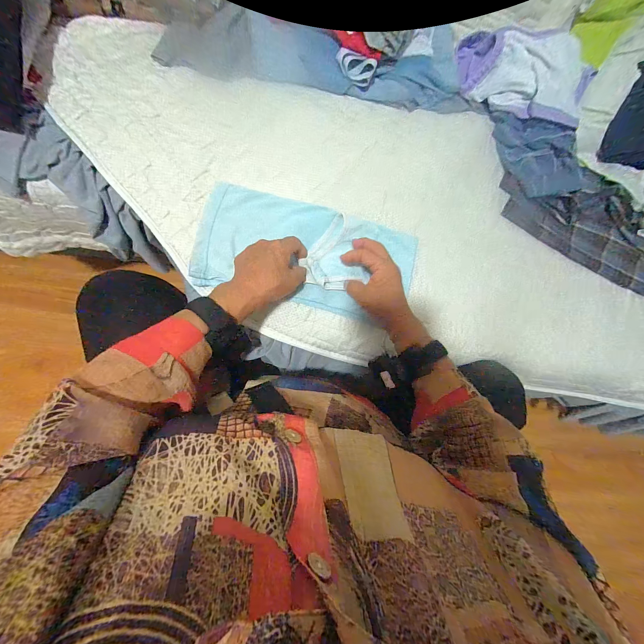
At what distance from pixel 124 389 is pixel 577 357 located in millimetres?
645

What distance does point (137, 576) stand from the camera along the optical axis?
0.459 ft

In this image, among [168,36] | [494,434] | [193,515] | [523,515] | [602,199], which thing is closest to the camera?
[193,515]

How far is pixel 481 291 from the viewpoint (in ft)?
1.520

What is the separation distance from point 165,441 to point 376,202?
1.425 ft

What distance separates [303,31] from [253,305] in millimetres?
472

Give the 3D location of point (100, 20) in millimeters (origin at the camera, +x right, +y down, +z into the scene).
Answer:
(-366, -497, 463)

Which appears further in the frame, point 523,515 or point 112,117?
point 112,117

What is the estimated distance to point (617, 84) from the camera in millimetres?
496

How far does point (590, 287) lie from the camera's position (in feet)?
1.601

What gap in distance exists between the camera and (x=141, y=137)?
436 mm

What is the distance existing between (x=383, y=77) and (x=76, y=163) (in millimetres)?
509

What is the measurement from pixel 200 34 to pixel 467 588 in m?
0.745

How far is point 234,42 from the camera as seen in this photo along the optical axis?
0.453 meters

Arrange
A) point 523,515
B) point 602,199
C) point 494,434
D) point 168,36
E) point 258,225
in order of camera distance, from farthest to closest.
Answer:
1. point 602,199
2. point 168,36
3. point 258,225
4. point 494,434
5. point 523,515

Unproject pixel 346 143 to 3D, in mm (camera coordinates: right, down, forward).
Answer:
(41, -298, 469)

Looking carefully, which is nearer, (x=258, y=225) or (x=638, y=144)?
(x=258, y=225)

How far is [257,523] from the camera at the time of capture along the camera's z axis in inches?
6.60

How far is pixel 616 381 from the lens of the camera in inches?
19.39

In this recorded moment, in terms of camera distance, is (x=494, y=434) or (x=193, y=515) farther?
(x=494, y=434)

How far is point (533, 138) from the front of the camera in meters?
0.483

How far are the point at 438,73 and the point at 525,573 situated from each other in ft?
2.212

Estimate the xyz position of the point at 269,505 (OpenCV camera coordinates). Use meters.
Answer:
(-0.034, 0.118, 0.181)
